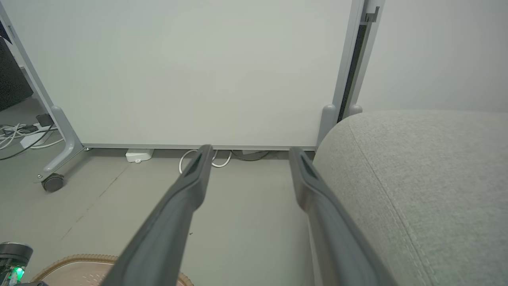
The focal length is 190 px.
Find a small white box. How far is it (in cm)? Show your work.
Position in the image: (139, 155)
Edges: (125, 155), (151, 156)
Apparent size = √((151 - 125)² + (156 - 155)²) = 26 px
Physical size ≈ 9.9 cm
Depth = focal length × physical size / apparent size = 190 × 9.9 / 26 = 72.3 cm
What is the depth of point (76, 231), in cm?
52.6
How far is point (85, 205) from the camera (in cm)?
60.0
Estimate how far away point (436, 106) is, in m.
0.578
